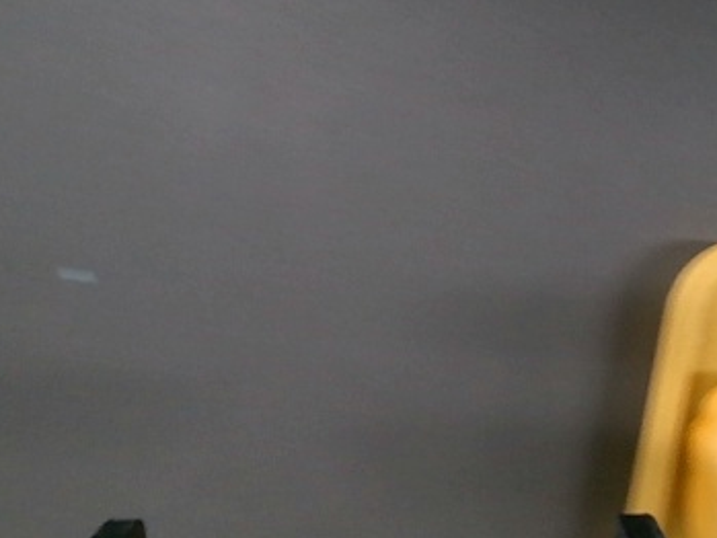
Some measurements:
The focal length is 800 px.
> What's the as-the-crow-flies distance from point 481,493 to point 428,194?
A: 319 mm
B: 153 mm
B
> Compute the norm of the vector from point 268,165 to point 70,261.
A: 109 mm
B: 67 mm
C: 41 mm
A
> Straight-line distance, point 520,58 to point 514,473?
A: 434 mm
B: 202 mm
B
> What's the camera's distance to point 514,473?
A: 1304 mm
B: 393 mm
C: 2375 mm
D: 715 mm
B
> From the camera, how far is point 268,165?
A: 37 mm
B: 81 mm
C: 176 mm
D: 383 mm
D
